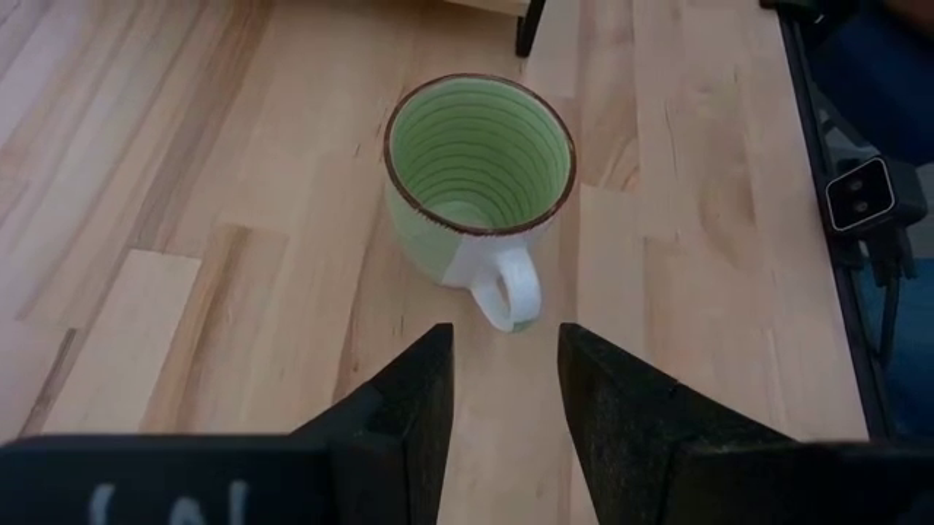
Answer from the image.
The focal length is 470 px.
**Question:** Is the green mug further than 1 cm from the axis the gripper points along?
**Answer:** yes

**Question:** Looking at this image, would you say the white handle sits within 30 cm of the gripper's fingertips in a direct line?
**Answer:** yes

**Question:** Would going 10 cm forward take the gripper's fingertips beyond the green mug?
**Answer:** no

